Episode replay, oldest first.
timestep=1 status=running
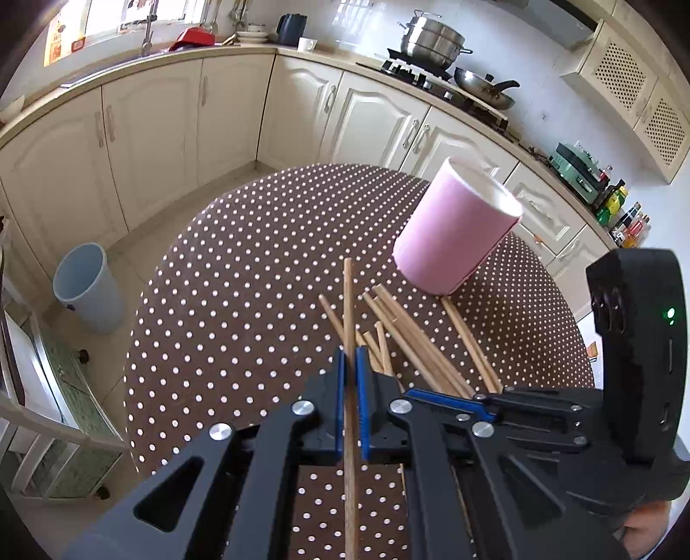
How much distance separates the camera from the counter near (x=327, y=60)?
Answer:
90.8 centimetres
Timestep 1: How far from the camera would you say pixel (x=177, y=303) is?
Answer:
19.1 centimetres
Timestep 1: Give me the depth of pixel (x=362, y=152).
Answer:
117.8 centimetres
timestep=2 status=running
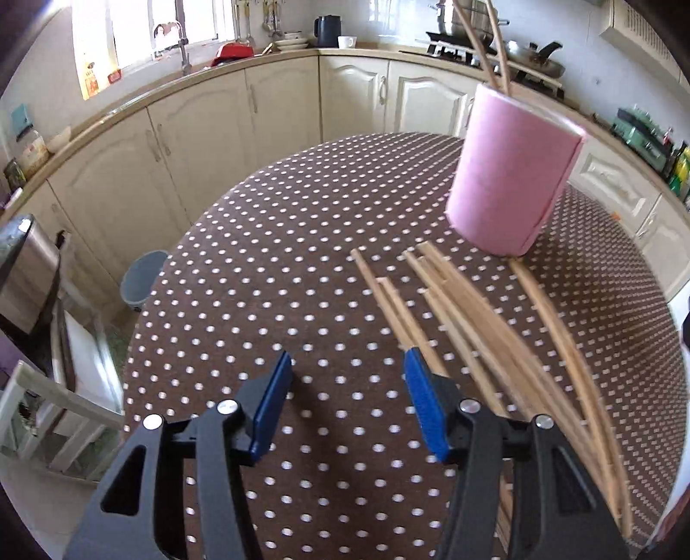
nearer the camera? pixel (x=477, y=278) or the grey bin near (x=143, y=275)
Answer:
Pixel (x=477, y=278)
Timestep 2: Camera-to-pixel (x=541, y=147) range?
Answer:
11.9 centimetres
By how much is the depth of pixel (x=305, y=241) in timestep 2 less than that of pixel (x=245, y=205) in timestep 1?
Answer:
7.7 centimetres
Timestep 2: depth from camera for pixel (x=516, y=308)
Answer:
17.1 centimetres
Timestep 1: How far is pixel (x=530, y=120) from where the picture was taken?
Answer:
110.2 centimetres
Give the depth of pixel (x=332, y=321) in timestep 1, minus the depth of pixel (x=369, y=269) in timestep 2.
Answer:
3.9 centimetres
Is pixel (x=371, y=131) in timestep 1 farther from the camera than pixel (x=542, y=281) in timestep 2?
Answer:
Yes
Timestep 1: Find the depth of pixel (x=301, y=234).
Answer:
28.2 centimetres
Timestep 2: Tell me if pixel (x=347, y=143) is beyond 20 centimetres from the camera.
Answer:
Yes
